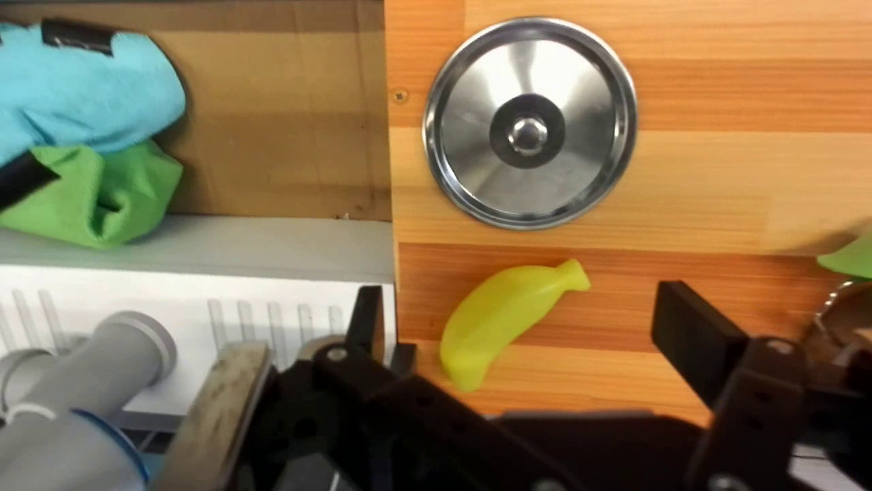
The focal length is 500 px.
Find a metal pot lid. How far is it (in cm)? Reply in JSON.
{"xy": [531, 101], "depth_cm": 23.3}
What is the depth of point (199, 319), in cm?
30.4
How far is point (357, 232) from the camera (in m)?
0.340
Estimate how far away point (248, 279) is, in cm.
28.9
